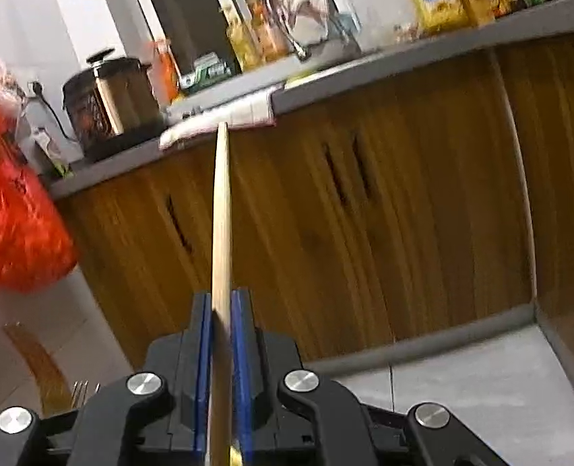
What is the true 3D distance from the surface at (296, 169) to the surface at (202, 0), in centimetres?
Answer: 99.1
The surface at (520, 97) and the surface at (296, 169): which one is nearer to the camera?
Answer: surface at (520, 97)
How far does the surface at (202, 0) lie from the point of view of this shot, in centimetres?
Answer: 143.4
i need the depth for the red bag at (7, 219)
(in centimetres)
Answer: 74.6
Check whether the surface at (242, 128) lies at a greater depth than the surface at (389, 320).
Answer: No
How far does the camera sit from the surface at (446, 329), in centimetres?
Answer: 103.2
